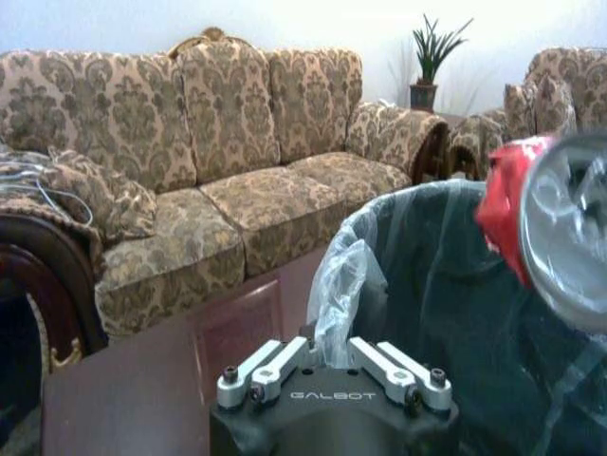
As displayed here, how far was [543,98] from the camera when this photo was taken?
1756mm

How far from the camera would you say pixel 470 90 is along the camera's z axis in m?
3.44

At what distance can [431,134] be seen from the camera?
6.386 ft

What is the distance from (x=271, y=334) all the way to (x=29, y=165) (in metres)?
1.08

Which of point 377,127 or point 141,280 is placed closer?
point 141,280

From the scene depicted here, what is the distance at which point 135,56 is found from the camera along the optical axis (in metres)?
1.56

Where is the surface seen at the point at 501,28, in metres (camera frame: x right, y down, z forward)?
(1.978, -1.540, 3.123)

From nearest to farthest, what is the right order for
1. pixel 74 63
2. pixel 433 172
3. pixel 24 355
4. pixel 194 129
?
pixel 24 355 < pixel 74 63 < pixel 194 129 < pixel 433 172

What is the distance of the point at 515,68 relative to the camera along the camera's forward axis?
3.11m

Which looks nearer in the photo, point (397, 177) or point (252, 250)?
point (252, 250)

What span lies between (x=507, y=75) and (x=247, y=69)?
9.184 feet

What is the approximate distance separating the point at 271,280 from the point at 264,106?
4.114ft

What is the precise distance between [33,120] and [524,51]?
3871 millimetres

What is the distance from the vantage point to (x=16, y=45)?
4.830 feet

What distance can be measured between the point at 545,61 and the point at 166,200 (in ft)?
8.23

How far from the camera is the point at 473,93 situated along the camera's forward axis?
3431 millimetres

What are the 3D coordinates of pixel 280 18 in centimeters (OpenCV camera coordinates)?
(-19.7, -114.3, 222.1)

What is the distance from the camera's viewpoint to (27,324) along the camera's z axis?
1028mm

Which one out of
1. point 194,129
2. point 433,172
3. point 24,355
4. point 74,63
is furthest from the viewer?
point 433,172

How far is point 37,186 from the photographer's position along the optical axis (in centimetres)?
102.0

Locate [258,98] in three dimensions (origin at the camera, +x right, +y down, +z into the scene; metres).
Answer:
(-0.306, -0.615, 1.923)

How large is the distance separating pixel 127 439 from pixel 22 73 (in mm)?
1382

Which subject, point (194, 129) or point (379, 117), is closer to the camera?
point (194, 129)
